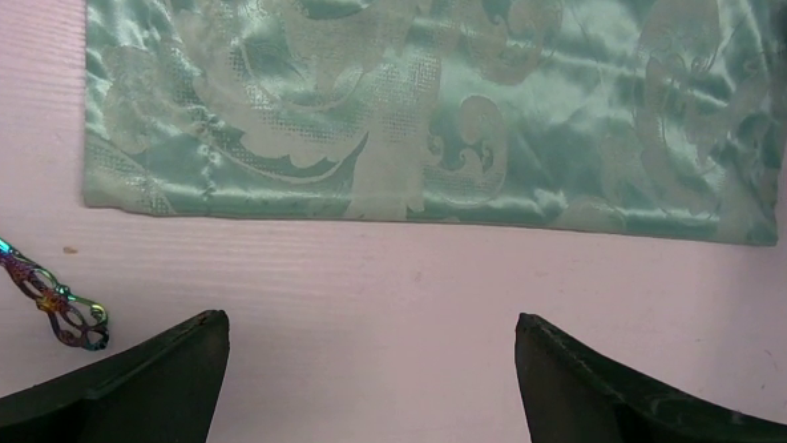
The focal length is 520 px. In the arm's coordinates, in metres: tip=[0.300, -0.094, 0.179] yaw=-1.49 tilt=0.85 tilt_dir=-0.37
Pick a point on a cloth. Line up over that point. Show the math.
Cloth: at (597, 87)
Going straight down, the gripper lands at: (250, 257)
Gap right in the picture ≈ 0.251 m
Gap up in the picture ≈ 0.113 m
Picture right, in the arm's axes = (cos(yaw), sin(yaw)) = (cos(-1.49), sin(-1.49)) = (0.081, -0.997)
Picture up, in the arm's axes = (-sin(yaw), cos(yaw)) = (0.997, 0.081)
Move = gap right × picture right + gap up × picture up = 0.251 × (0.081, -0.997) + 0.113 × (0.997, 0.081) = (0.133, -0.241) m
Goal = tip + move = (0.300, -0.094) + (0.133, -0.241) = (0.433, -0.335) m
Length of the move = √(0.133² + (-0.241)²) = 0.275 m
Lined up already (within 0.02 m)? 0.275 ≥ 0.02, so no
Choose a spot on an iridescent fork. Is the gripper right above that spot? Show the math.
Iridescent fork: at (76, 319)
Going straight down, the gripper lands at: (250, 257)
Gap right in the picture ≈ -0.090 m
Gap up in the picture ≈ -0.028 m
Picture right, in the arm's axes = (cos(yaw), sin(yaw)) = (cos(-1.49), sin(-1.49)) = (0.081, -0.997)
Picture up, in the arm's axes = (-sin(yaw), cos(yaw)) = (0.997, 0.081)
Move = gap right × picture right + gap up × picture up = -0.090 × (0.081, -0.997) + (-0.028) × (0.997, 0.081) = (-0.035, 0.087) m
Goal = tip + move = (0.300, -0.094) + (-0.035, 0.087) = (0.265, -0.007) m
Length of the move = √((-0.035)² + 0.087²) = 0.094 m
Lined up (within 0.02 m)? 0.094 ≥ 0.02, so no
